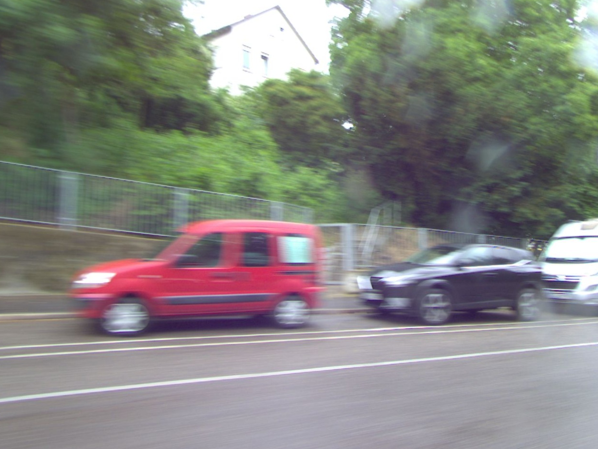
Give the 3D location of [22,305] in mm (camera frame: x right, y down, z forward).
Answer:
(-4651, 1330, 8179)

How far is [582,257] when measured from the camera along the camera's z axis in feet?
38.6

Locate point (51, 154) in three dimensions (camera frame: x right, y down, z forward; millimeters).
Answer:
(-5620, -1523, 11113)

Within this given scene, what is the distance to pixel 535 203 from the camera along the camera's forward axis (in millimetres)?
15751

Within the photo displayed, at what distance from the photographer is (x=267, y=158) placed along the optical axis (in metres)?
14.2

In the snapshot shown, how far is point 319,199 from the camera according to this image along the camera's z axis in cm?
1730

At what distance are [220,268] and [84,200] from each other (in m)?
5.55

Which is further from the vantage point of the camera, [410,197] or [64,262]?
[410,197]

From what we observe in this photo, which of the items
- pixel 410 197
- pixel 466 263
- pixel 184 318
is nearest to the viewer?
pixel 184 318

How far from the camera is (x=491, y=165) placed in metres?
15.6

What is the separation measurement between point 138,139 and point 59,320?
8723 mm

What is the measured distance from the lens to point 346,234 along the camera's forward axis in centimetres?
1265

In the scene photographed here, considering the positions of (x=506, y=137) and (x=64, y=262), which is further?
(x=506, y=137)

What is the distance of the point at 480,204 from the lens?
15477 mm

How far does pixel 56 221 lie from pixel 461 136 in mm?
11381

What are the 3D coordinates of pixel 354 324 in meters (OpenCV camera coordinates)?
(0.97, 1.67, 8.11)

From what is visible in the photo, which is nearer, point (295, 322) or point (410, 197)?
point (295, 322)

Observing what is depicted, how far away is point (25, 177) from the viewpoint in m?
11.0

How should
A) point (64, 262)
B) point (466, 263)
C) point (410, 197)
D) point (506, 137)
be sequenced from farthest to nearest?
1. point (410, 197)
2. point (506, 137)
3. point (64, 262)
4. point (466, 263)

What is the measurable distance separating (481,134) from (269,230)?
31.8 ft

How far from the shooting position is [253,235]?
30.0ft

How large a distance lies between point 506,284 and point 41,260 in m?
9.66

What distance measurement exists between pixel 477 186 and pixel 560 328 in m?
7.73
